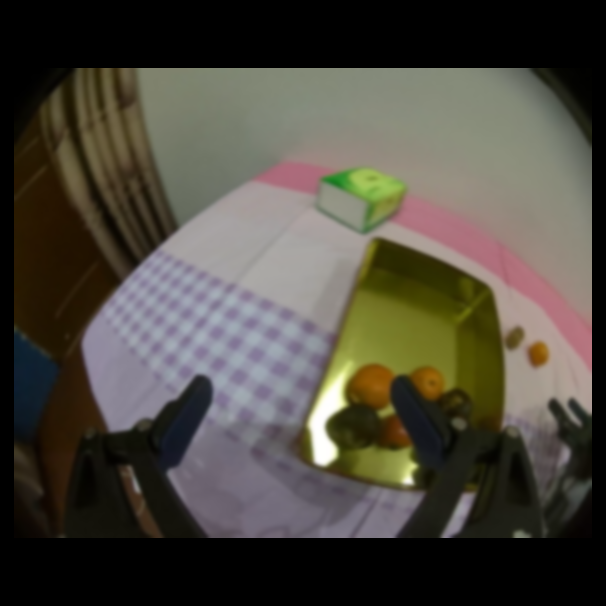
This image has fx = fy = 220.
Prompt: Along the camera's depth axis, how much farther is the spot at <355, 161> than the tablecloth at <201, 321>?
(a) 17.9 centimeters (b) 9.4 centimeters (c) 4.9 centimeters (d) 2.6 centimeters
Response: a

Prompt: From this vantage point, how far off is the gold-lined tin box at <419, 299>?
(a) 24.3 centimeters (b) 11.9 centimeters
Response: a

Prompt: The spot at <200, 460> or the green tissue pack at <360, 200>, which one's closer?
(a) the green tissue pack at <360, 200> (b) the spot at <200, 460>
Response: b

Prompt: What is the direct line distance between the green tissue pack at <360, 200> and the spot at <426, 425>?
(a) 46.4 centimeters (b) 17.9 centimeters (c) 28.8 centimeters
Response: c

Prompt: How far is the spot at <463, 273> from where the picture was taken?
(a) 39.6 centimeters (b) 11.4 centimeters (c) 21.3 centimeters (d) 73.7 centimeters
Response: c

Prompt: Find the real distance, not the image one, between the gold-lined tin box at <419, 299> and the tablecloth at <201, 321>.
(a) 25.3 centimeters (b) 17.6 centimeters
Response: a

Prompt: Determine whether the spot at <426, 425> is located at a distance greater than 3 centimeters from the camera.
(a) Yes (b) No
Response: a

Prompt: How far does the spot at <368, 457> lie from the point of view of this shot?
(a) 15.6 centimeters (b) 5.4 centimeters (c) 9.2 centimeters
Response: a

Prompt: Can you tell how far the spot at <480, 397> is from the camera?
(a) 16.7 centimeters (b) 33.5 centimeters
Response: a

